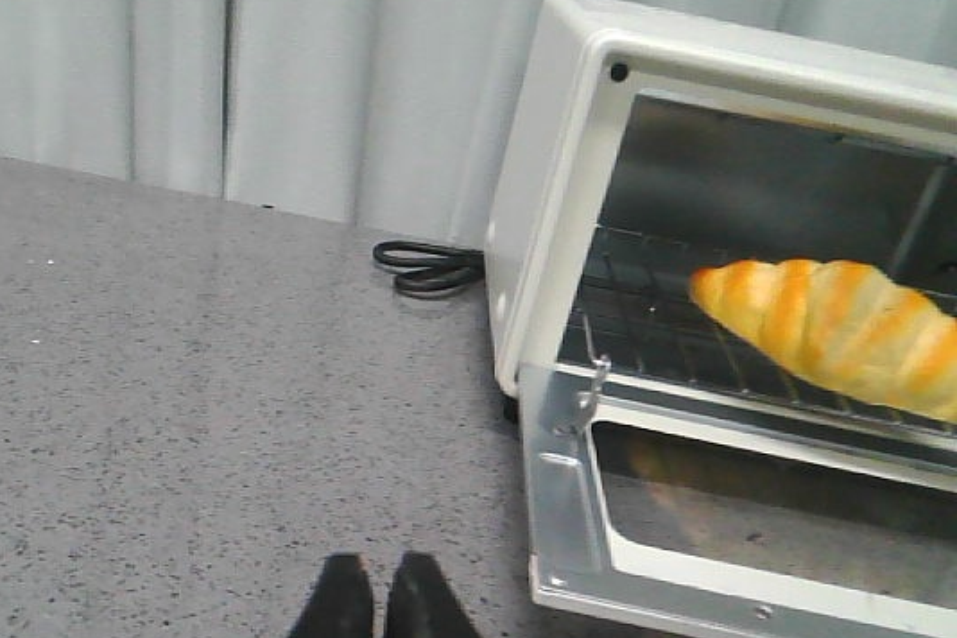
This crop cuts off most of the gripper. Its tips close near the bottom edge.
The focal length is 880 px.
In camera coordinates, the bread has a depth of 38.8 centimetres.
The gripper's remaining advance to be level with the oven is 29.0 centimetres.
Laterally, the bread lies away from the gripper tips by 21.1 centimetres to the right.
